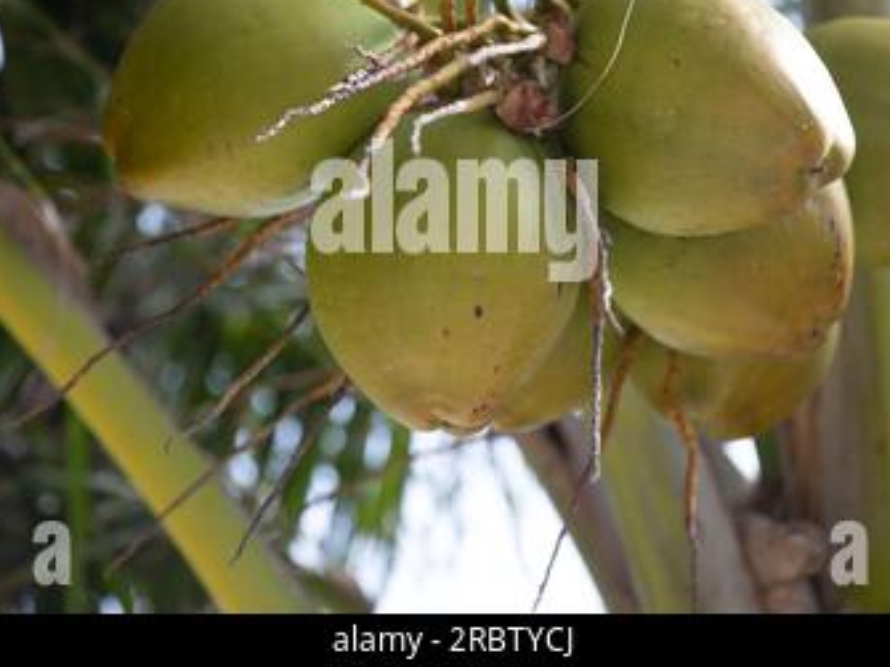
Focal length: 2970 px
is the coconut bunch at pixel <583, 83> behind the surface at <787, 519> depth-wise Nope.
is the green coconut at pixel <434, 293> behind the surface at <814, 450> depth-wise Nope.
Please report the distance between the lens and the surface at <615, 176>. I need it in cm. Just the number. 216.0
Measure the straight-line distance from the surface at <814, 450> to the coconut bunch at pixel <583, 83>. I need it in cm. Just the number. 84.6
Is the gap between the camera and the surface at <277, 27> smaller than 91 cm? Nope.
